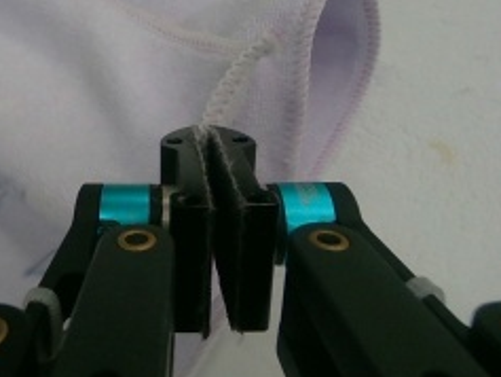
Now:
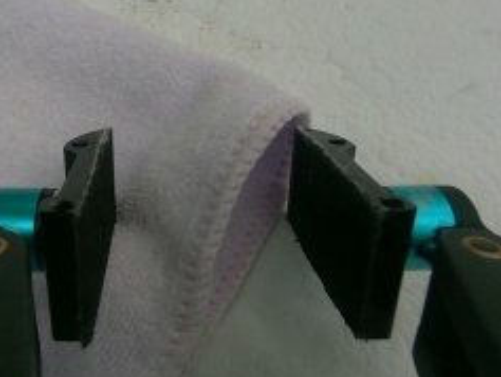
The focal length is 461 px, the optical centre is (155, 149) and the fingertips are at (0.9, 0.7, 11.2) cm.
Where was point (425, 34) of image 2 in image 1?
[434, 59]
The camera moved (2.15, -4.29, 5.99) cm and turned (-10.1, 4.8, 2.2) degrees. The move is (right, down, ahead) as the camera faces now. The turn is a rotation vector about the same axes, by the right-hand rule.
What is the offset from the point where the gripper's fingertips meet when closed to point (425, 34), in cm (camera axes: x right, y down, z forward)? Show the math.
Match in image 1: (434, 59)
Lens distortion: small
Corrected for the turn = (434, 59) rotated by (10.1, -4.8, -2.2) degrees = (391, -33)
Shift in y = -33 - 34 = -67 px
Pixels from centre = -33 - 149 = -182 px
Depth = (focal length × move down - pixels from centre × move ahead) / shift = (461 × (-4.29) - (-182) × 5.99) / (-67) = (-1977.69 - (-1090.18)) / (-67) = -887.51 / (-67) = 13.2 cm
Right of the camera = (x - centre x) × depth / focal length = (425 - 155) × 13.2 / 461 = 7.7 cm
Down from the camera = (y - centre y) × depth / focal length = (34 - 149) × 13.2 / 461 = -3.3 cm
Offset = (right, down, depth) - fingertips = (7.7, -3.3, 13.2) - (0.9, 0.7, 11.2) = (6.8, -4.0, 2.0) cm
Is that point where the fingertips would close? no
